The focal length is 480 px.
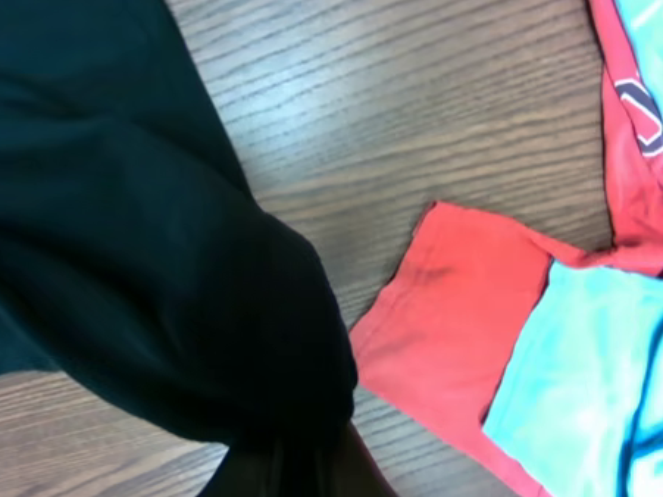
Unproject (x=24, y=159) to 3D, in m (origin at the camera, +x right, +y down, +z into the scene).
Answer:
(-0.200, -0.058, 0.294)

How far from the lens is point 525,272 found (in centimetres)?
32.7

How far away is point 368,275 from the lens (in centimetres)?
32.6

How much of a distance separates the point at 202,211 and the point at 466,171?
17.4 cm

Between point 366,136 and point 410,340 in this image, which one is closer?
point 366,136

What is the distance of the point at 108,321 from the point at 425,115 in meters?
0.250

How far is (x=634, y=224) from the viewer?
1.051ft

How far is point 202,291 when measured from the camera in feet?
1.040

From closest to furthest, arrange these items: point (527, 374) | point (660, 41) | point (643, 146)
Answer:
point (660, 41) < point (643, 146) < point (527, 374)

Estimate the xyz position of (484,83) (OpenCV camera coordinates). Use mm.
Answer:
(96, -105, 307)

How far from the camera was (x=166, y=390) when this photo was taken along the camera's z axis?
0.328 meters

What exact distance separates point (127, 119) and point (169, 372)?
0.563ft

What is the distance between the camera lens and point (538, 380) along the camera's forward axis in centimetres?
33.7

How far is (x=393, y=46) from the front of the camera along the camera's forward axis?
299mm

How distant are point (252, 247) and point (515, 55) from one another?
20.6 cm

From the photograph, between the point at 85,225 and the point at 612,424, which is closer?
the point at 85,225

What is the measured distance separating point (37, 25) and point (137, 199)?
12.0 cm

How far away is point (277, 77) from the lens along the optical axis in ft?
0.978

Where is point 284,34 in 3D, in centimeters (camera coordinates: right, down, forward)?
(-3.0, -13.3, 29.4)

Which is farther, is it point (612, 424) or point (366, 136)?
point (612, 424)

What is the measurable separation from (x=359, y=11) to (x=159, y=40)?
125 mm

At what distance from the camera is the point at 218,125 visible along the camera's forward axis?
0.299m

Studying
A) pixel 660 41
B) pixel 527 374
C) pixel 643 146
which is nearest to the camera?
pixel 660 41
